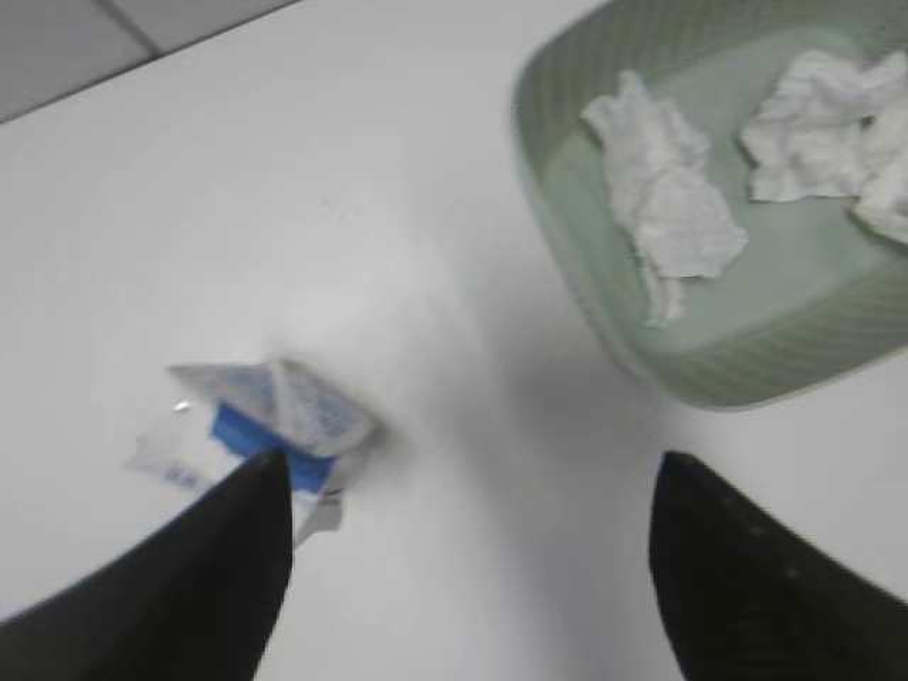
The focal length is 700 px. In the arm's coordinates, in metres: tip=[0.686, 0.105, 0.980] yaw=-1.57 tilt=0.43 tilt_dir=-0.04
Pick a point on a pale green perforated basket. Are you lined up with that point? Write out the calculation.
Pale green perforated basket: at (809, 305)
Where the gripper would land: (452, 412)
Offset right in the picture ≈ 0.159 m
Offset up in the picture ≈ 0.050 m
Picture right, in the arm's axes = (cos(yaw), sin(yaw)) = (cos(-1.57), sin(-1.57)) = (0.001, -1.000)
Picture up, in the arm's axes = (-sin(yaw), cos(yaw)) = (1.000, 0.001)
Move = offset right × picture right + offset up × picture up = 0.159 × (0.001, -1.000) + 0.050 × (1.000, 0.001) = (0.050, -0.159) m
New position = tip + move = (0.686, 0.105) + (0.050, -0.159) = (0.736, -0.054) m
Distance to move = √(0.050² + (-0.159)²) = 0.167 m
Lined up (within 0.02 m)? 0.167 ≥ 0.02, so no
